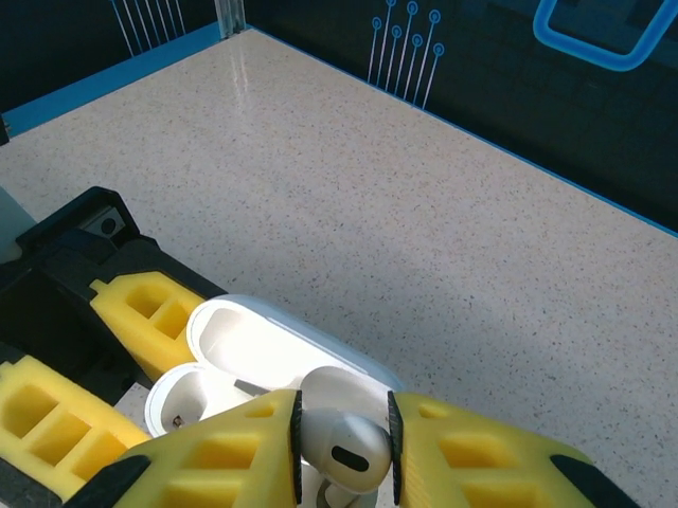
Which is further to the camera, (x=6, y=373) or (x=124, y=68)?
(x=124, y=68)

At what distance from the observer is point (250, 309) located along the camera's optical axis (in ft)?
0.32

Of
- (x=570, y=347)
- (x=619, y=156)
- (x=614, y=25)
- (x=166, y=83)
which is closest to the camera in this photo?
(x=570, y=347)

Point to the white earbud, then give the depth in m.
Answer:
[339, 422], 0.084 m

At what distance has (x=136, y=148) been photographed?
556 mm

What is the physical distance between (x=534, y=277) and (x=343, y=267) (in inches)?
8.56

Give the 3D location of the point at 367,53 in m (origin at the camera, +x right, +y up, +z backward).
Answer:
(0.044, 0.337, -0.678)

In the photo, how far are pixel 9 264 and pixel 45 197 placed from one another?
1.477ft

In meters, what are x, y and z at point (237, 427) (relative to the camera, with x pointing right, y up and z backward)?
(-0.018, -0.029, -0.072)

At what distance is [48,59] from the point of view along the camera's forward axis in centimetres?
61.0

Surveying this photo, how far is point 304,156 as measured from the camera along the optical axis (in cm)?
56.8

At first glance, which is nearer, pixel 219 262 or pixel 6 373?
pixel 6 373

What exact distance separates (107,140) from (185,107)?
4.76 inches

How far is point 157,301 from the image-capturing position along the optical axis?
0.13 metres

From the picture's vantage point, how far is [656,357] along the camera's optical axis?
16.50 inches

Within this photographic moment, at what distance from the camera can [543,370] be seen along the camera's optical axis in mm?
403

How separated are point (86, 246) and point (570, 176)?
62.4cm

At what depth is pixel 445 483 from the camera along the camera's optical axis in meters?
0.06
